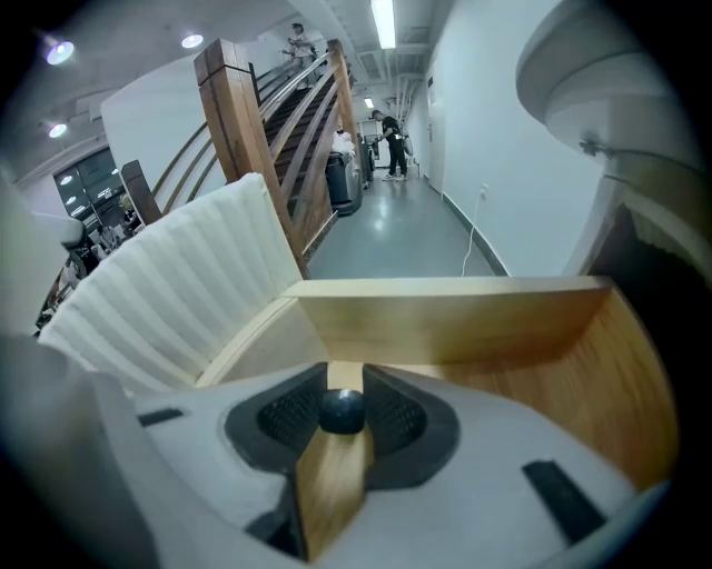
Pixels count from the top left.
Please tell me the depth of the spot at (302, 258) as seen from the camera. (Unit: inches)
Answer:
37.3 inches.
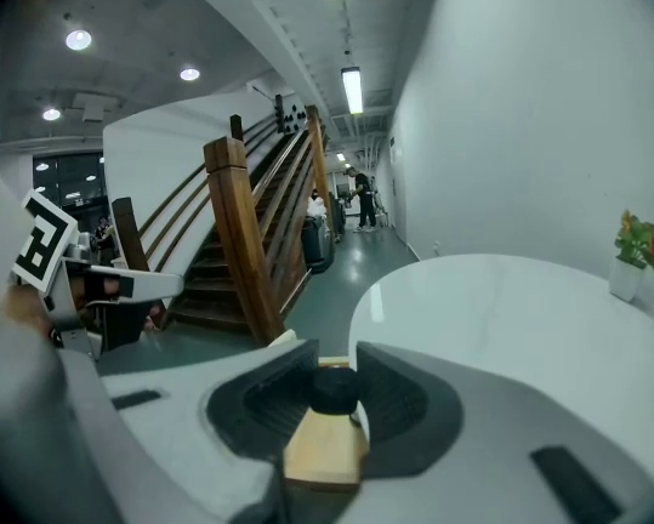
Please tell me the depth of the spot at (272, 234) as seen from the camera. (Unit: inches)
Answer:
56.4 inches.
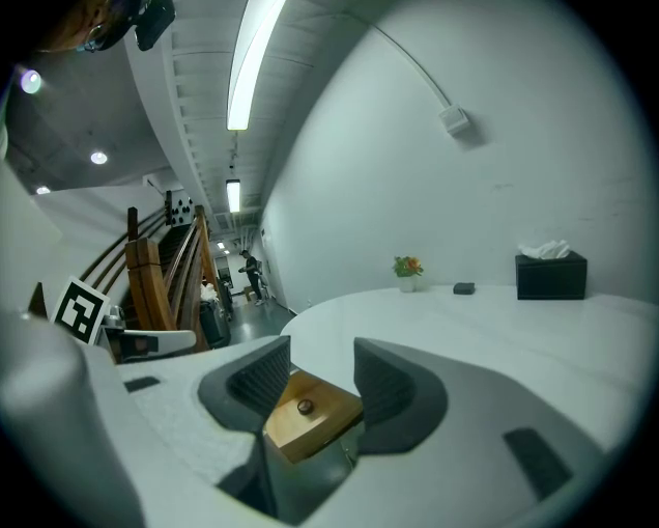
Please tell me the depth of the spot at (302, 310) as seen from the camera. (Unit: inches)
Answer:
88.4 inches.
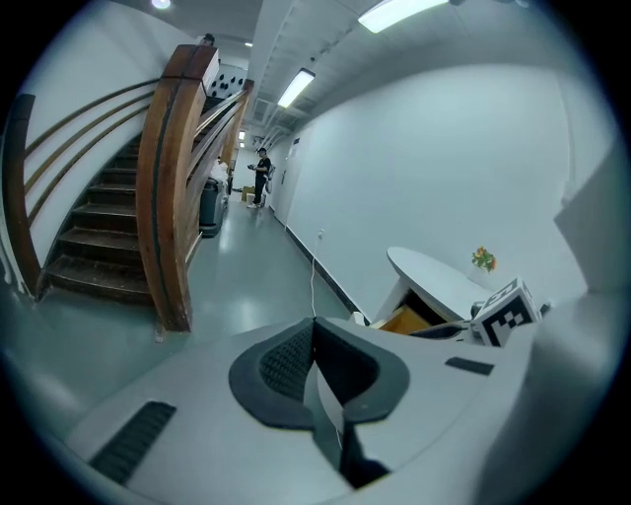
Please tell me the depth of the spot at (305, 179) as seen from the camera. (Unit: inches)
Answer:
89.0 inches.
